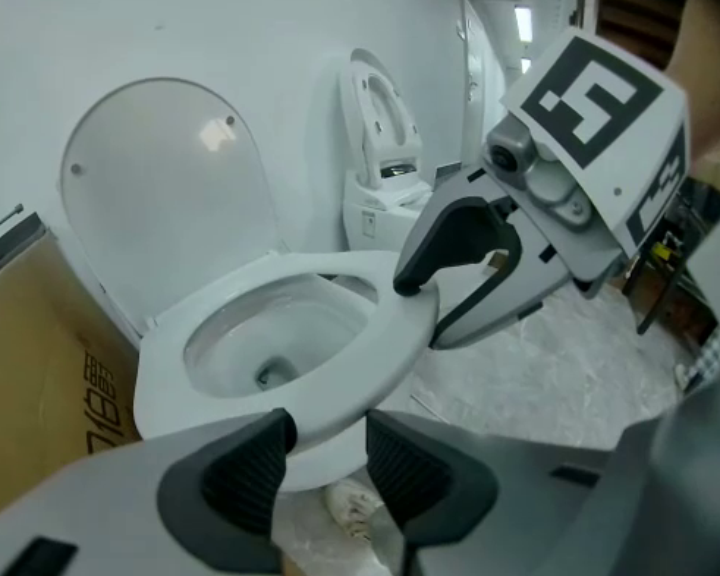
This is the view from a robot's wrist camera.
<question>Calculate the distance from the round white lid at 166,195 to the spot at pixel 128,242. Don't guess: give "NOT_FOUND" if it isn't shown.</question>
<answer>4.0 inches.</answer>
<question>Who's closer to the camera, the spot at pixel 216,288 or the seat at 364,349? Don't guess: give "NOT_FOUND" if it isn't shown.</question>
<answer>The seat at 364,349.</answer>
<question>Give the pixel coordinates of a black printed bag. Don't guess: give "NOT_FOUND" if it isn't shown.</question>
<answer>NOT_FOUND</answer>
